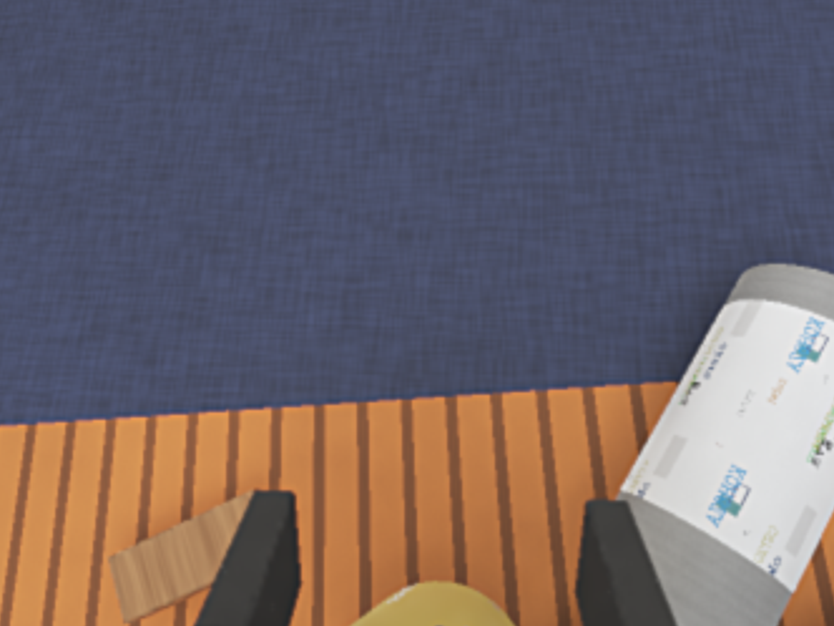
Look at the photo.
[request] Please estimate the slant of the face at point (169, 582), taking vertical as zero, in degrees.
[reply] 89
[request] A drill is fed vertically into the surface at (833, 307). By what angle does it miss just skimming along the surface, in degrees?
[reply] 83
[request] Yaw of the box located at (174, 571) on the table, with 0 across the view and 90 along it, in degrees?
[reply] 24
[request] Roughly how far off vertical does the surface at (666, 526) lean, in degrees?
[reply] 57
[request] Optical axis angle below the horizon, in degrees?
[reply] 72
